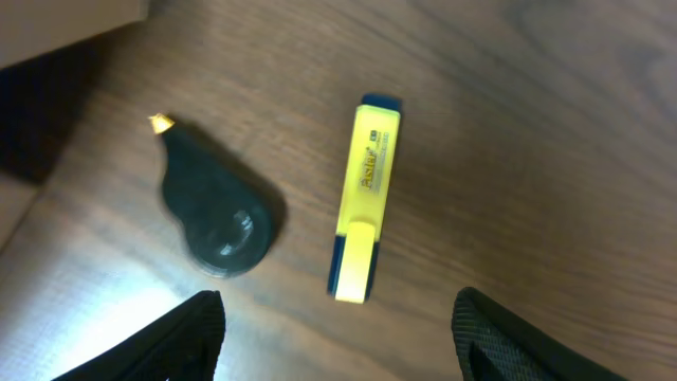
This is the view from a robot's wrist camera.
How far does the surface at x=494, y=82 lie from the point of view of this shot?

The camera is 22.1 cm from the surface at x=494, y=82.

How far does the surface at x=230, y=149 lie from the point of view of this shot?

The camera is 19.8 cm from the surface at x=230, y=149.

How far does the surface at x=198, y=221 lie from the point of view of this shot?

The camera is 17.8 cm from the surface at x=198, y=221.

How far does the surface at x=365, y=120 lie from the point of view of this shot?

The camera is 19.5 cm from the surface at x=365, y=120.

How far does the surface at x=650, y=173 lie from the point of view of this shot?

The camera is 23.0 cm from the surface at x=650, y=173.

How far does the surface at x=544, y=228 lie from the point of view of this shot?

The camera is 21.7 cm from the surface at x=544, y=228.

